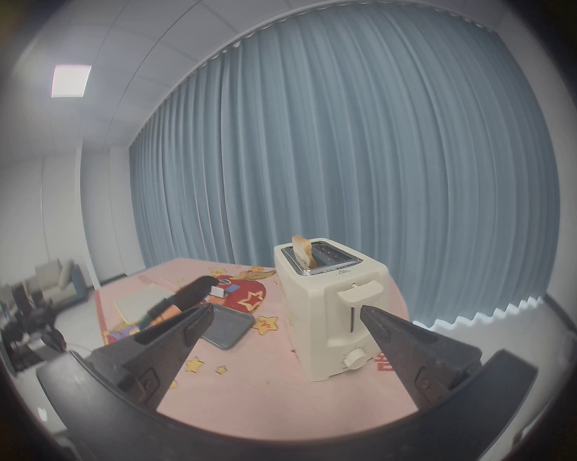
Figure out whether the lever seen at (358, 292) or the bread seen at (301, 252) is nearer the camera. the lever
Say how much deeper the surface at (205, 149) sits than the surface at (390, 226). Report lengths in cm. 44.1 centimeters
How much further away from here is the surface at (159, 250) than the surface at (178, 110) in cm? 77.5 centimeters
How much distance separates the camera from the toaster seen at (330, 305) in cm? 15.5 centimeters
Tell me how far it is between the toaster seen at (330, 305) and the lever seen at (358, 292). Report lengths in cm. 3.3 centimeters
